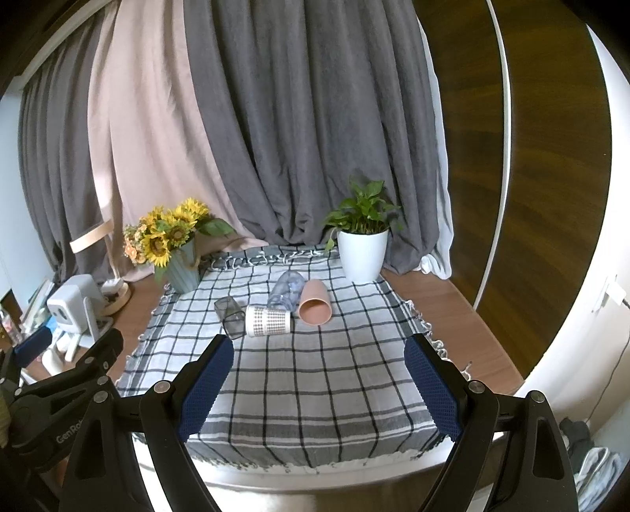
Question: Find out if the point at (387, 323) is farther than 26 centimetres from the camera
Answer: yes

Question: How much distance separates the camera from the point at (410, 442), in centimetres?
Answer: about 32 centimetres

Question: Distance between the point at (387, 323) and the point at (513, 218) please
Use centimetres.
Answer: about 37 centimetres

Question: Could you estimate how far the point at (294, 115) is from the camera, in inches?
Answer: about 23 inches

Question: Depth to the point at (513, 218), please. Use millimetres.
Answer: about 373 millimetres

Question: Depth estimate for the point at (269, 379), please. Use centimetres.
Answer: about 42 centimetres

